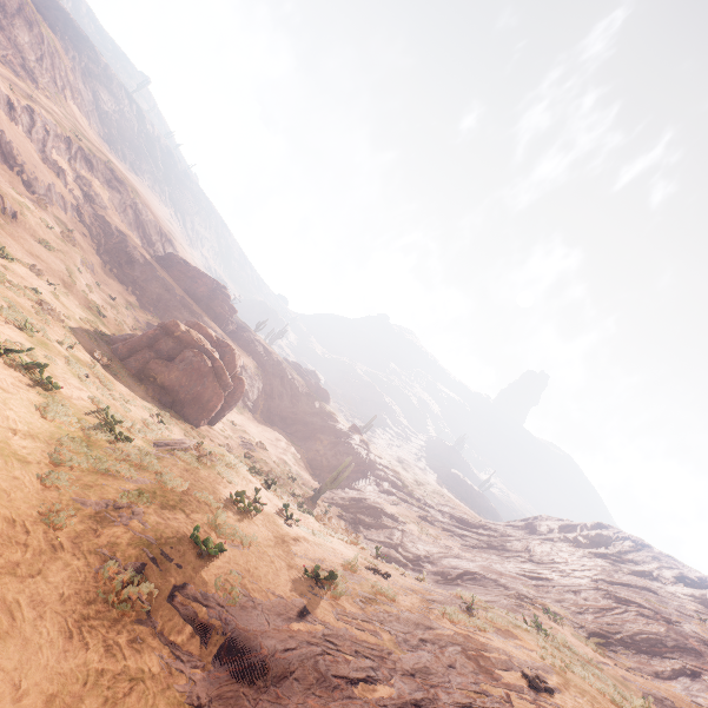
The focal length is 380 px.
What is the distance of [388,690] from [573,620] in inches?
787

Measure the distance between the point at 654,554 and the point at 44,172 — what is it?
240 ft

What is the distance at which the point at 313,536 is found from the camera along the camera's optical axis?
12653 mm

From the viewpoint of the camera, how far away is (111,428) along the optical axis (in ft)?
35.7

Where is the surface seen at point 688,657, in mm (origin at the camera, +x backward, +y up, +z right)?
(-18492, -14931, 16442)

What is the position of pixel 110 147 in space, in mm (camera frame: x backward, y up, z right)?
(-66543, 36325, -42944)

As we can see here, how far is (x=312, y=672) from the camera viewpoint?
6.18 metres

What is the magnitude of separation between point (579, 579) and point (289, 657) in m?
33.5

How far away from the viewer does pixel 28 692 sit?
13.4ft

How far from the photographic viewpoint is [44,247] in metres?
26.5

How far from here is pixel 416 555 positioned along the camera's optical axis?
3025cm

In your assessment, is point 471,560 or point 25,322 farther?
point 471,560

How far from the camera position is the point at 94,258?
128ft

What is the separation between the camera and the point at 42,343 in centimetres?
1293

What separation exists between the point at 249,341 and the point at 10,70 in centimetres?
4222

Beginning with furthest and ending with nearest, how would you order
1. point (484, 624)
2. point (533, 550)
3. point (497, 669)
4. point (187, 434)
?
point (533, 550)
point (187, 434)
point (484, 624)
point (497, 669)

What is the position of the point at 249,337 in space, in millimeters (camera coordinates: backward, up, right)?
(-59605, 2594, -16501)

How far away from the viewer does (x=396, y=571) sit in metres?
13.7

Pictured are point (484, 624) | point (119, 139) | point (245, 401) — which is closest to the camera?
point (484, 624)

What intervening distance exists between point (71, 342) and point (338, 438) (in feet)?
132

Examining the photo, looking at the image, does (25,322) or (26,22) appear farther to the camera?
(26,22)

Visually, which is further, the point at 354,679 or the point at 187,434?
the point at 187,434

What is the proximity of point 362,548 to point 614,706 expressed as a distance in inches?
340
